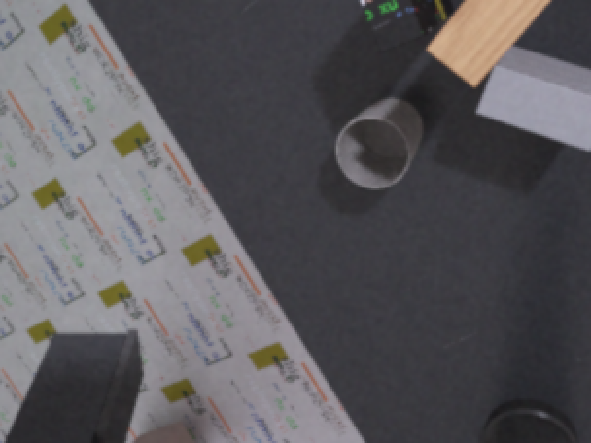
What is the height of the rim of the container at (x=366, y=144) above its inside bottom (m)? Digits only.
0.07

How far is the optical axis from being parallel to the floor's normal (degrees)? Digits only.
30

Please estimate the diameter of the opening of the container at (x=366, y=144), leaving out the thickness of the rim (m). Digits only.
0.06

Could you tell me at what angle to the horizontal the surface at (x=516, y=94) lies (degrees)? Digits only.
0

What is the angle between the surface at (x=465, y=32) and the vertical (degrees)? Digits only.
90

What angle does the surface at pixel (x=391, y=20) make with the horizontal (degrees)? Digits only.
0

